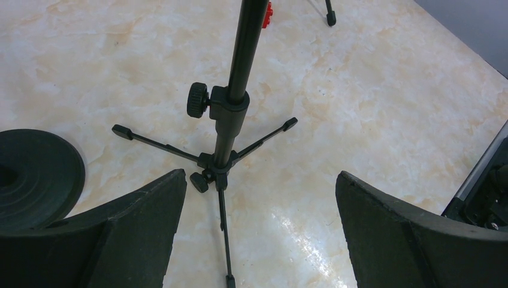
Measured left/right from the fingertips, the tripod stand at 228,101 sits 18 millimeters left.
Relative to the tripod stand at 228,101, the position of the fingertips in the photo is lower.
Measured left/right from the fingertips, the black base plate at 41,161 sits 207 millimeters left.
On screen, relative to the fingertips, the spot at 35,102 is higher.
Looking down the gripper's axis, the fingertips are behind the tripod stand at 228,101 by 37 millimeters.
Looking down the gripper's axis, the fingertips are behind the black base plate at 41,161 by 63 millimeters.
